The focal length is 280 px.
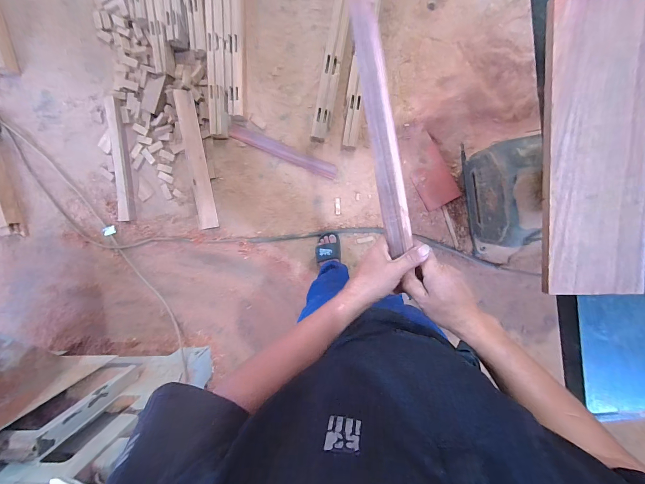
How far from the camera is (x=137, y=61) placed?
1.247m

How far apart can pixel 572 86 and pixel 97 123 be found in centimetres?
168.7

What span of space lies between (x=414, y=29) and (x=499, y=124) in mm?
552

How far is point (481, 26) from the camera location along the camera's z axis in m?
1.154

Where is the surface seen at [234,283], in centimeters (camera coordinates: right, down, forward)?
(-43.9, 20.8, 138.7)

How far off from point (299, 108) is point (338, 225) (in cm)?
56.4

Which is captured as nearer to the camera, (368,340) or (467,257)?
(368,340)

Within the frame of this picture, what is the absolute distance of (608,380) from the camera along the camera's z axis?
1.641 ft

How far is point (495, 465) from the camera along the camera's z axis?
20.0 centimetres

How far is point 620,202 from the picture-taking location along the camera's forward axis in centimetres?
45.7

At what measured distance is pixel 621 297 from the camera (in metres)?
0.479

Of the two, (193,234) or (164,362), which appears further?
(193,234)

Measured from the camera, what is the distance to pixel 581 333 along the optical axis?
49.9 centimetres

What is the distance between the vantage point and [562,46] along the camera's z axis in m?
0.438

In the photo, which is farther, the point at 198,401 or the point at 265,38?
the point at 265,38

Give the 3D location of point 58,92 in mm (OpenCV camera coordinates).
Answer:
(-1250, -710, 1320)

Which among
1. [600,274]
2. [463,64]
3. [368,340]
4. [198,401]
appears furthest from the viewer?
[463,64]

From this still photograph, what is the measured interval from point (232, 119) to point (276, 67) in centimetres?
30.7

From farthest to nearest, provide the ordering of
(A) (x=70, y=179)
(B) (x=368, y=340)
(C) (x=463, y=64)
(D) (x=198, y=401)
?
1. (A) (x=70, y=179)
2. (C) (x=463, y=64)
3. (B) (x=368, y=340)
4. (D) (x=198, y=401)

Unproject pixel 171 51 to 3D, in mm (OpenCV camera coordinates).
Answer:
(-654, -826, 1205)

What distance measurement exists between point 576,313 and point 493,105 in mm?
1033

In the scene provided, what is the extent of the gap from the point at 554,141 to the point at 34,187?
6.685ft

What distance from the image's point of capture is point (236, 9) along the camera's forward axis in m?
1.170
